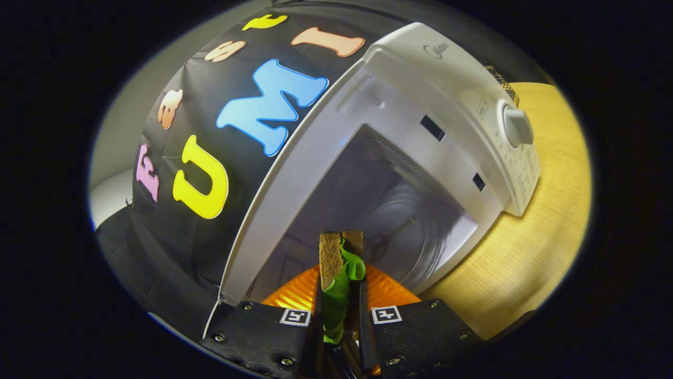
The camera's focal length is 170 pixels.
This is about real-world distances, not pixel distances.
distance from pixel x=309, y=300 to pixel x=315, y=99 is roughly 57.0 centimeters
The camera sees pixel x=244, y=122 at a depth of 46.4 centimeters.
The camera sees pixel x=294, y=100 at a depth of 45.7 centimeters.
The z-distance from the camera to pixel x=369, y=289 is 9.3 centimeters.
